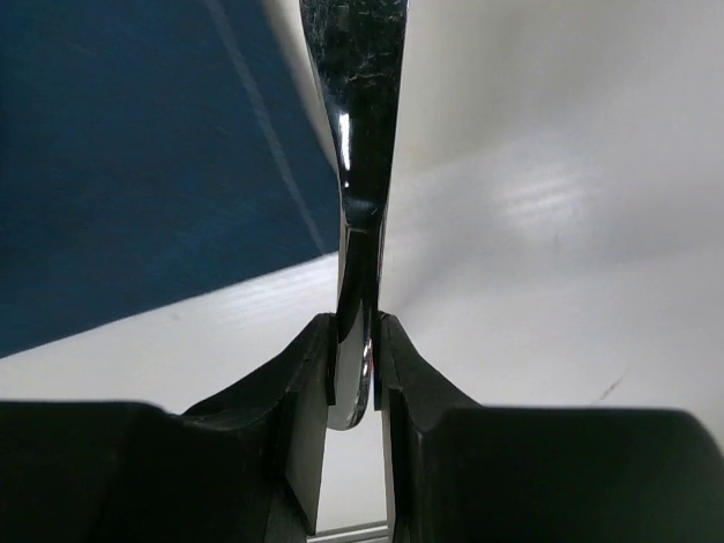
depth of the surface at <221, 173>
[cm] Looking through the camera, the surface at <221, 173> is about 18.6 centimetres away.
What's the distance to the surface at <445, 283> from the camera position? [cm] The range from the camera to the surface at <445, 283> is 21.2 centimetres.
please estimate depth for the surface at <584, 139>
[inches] From the lens, the surface at <584, 139> is about 6.9 inches away.
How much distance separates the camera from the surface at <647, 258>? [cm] The surface at <647, 258> lies at roughly 19.9 centimetres from the camera.
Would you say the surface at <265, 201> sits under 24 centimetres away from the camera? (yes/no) yes
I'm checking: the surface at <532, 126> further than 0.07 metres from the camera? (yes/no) yes
